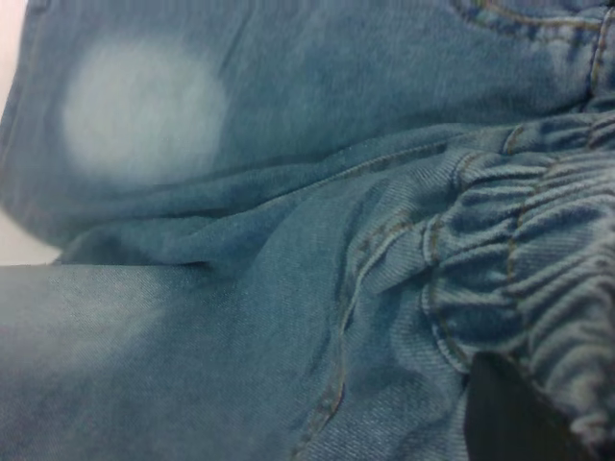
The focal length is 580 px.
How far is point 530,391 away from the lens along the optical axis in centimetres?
10.6

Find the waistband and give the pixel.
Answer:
(538,259)

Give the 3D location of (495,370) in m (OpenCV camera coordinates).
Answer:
(0.037, 0.026, 0.114)

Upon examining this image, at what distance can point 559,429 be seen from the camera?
0.094 m

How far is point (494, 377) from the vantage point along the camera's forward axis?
111 millimetres

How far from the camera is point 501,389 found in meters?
0.106

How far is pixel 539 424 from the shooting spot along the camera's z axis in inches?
3.72

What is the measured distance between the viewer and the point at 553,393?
106 mm

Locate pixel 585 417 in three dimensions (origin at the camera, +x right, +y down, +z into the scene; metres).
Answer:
(0.047, 0.030, 0.097)

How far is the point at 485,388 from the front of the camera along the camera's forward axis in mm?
112

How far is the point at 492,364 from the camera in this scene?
0.117 meters
